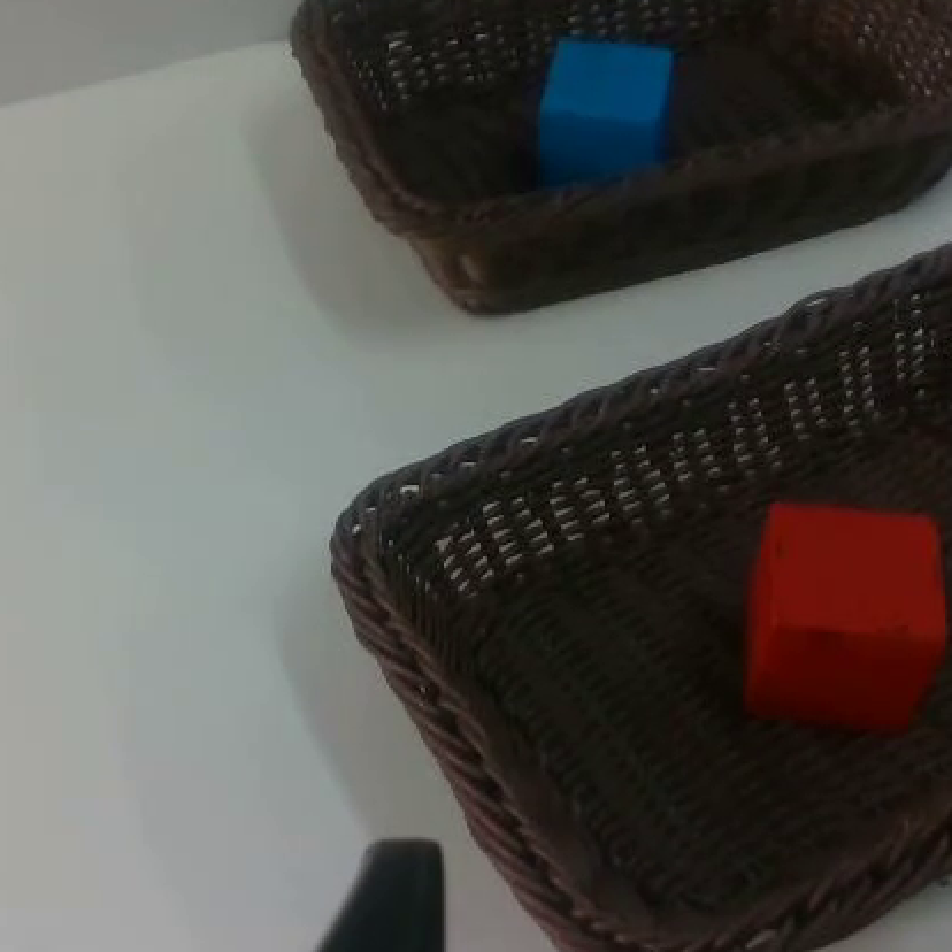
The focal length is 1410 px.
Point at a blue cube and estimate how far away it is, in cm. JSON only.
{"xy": [603, 109], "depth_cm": 57.8}
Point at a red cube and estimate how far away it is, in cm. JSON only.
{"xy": [845, 617], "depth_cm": 41.4}
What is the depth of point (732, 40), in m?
0.70
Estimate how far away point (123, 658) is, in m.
0.49
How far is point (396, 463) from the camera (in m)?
0.55
